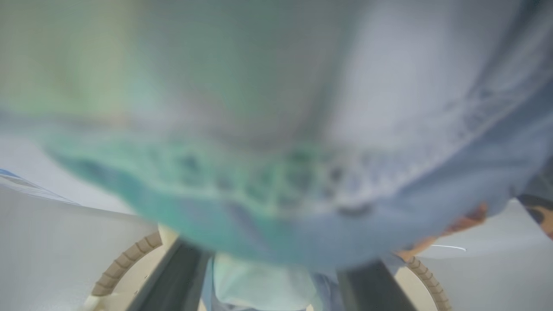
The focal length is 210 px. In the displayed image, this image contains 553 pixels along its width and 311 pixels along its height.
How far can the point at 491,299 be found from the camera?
324 mm

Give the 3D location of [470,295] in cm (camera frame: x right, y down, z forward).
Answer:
(31.3, 23.2, 31.9)

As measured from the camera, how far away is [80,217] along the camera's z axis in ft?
0.839

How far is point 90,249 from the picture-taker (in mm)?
244

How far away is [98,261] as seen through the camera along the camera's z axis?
0.240m

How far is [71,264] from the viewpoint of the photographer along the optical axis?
232 millimetres

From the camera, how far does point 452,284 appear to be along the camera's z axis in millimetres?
320

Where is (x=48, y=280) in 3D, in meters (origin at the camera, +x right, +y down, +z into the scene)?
(-0.255, 0.145, 0.220)

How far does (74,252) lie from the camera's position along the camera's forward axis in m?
0.238

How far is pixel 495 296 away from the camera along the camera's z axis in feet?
1.077

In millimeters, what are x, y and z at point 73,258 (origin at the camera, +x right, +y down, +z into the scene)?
(-236, 126, 235)

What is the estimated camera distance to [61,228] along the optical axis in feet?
0.805
